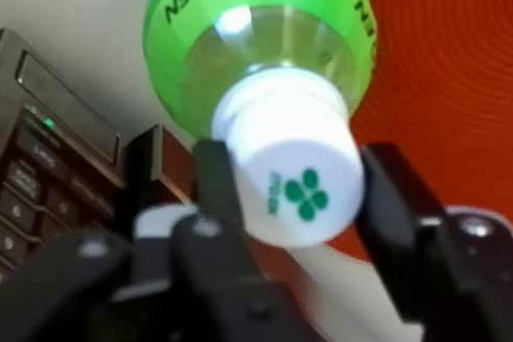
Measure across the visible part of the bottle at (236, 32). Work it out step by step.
Actual size ≈ 6.1 cm
Endpoints: (143, 31), (375, 35)
Size in the image = sqrt((375 - 143)^2 + (35 - 31)^2) = 232 px
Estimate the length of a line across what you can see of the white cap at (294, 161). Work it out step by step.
Actual size ≈ 4.1 cm
Endpoints: (261, 71), (323, 241)
Size in the image = sqrt((323 - 261)^2 + (241 - 71)^2) = 181 px
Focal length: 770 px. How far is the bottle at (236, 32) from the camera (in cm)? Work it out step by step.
Distance = focal length * actual size / size in the image = 770 * 6.1 / 232 = 20.2 cm
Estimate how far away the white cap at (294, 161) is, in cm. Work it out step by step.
Distance = focal length * actual size / size in the image = 770 * 4.1 / 181 = 17.4 cm
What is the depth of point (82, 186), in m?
0.337
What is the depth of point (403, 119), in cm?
40.5
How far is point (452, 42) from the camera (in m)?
0.381
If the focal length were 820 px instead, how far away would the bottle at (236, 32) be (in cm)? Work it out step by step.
Distance = focal length * actual size / size in the image = 820 * 6.1 / 232 = 21.6 cm
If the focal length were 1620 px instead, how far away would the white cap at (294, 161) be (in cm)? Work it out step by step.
Distance = focal length * actual size / size in the image = 1620 * 4.1 / 181 = 36.7 cm
